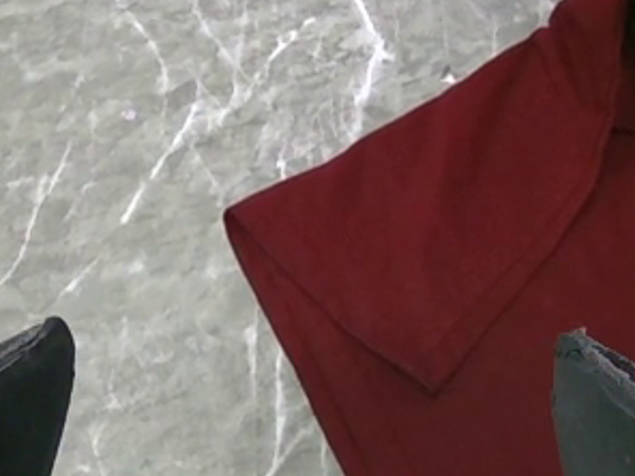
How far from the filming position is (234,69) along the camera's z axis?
1.544 feet

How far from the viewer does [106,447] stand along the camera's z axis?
366 mm

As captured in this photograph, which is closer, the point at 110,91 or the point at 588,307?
the point at 588,307

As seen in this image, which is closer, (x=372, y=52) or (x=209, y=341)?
(x=209, y=341)

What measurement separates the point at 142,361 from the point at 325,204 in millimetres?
117

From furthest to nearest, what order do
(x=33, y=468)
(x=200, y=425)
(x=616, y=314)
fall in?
(x=616, y=314)
(x=200, y=425)
(x=33, y=468)

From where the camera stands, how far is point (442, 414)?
37.6cm

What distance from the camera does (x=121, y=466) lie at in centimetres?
36.2

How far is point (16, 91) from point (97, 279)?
0.126 m

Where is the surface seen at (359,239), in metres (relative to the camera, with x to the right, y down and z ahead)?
(0.021, 0.001, 0.415)

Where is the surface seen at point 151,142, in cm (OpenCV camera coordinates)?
(-8.7, -5.0, 44.5)

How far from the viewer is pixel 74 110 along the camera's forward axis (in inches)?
17.80

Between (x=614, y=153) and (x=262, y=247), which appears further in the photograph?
(x=614, y=153)

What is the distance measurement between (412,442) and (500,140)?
0.171m

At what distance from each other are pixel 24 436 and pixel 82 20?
396 millimetres

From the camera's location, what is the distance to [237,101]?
18.10 inches

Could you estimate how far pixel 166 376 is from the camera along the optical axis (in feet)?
1.256

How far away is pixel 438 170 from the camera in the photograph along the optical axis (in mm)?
436

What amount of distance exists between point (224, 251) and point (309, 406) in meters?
0.089

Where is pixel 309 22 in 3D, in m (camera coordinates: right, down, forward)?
(-0.004, -0.125, 0.490)

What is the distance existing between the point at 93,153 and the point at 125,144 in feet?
0.056

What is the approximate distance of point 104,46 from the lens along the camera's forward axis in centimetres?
47.5

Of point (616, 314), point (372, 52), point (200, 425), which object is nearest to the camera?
point (200, 425)
